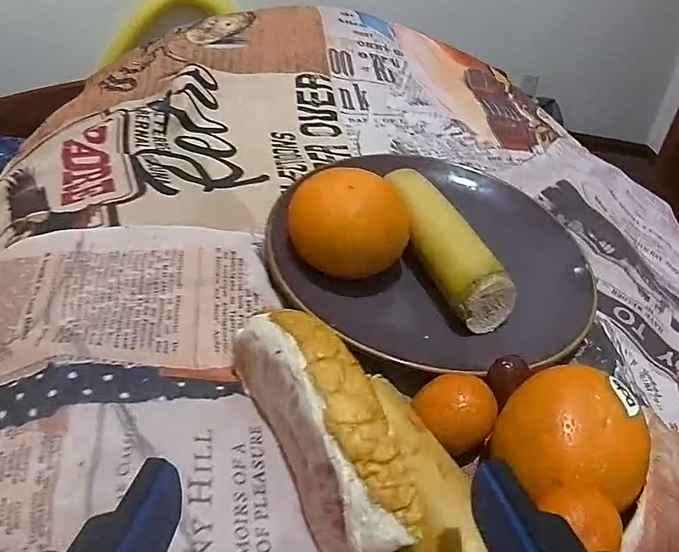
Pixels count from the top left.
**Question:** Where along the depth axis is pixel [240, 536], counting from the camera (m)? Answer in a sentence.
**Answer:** It's about 0.151m away.

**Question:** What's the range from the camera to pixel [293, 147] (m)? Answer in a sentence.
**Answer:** The depth is 0.438m.

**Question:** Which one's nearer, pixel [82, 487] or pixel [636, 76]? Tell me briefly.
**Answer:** pixel [82, 487]

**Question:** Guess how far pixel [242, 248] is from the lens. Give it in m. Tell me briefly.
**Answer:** 0.269m.

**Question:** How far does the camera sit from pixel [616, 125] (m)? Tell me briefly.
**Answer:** Roughly 1.988m.

